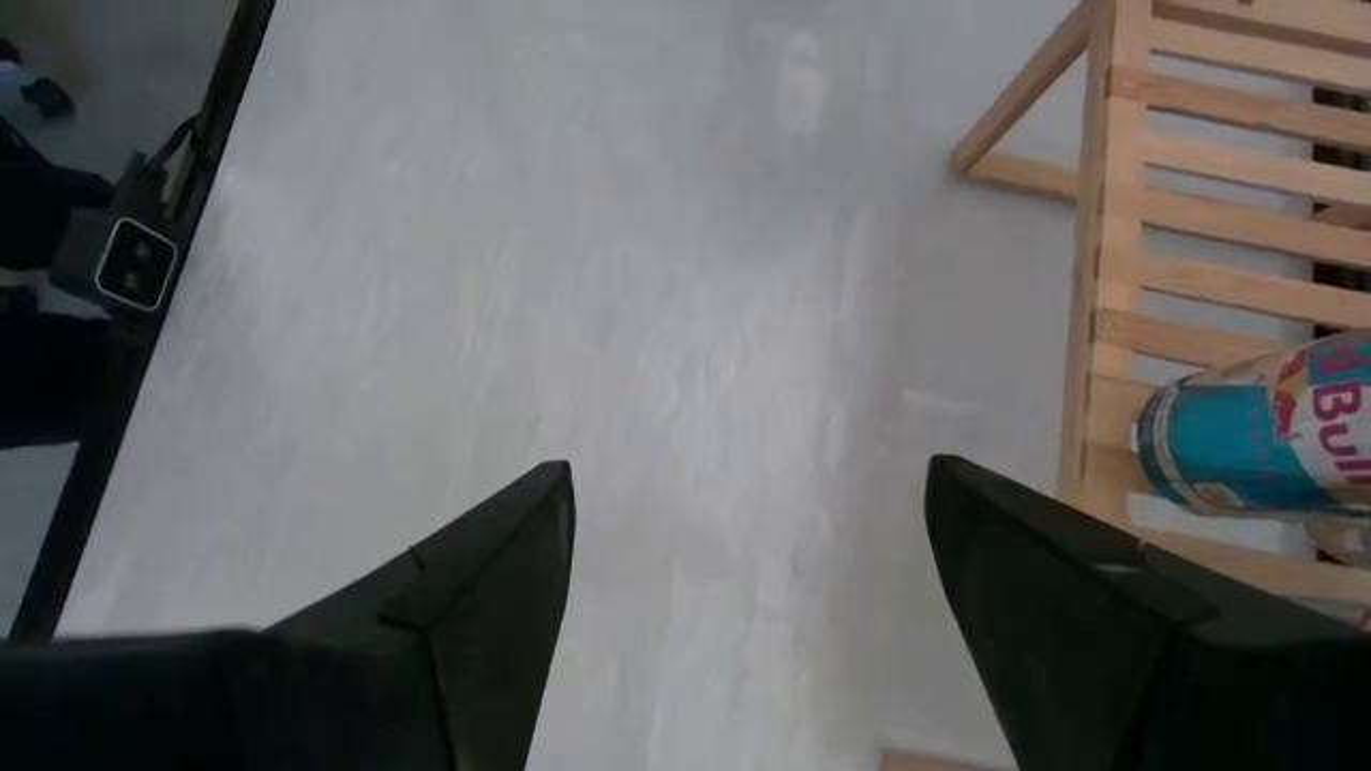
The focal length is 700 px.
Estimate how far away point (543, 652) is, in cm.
9.0
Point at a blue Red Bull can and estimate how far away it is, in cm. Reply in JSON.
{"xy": [1254, 429], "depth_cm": 20.3}
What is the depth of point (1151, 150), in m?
0.286
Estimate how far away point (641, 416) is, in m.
0.423
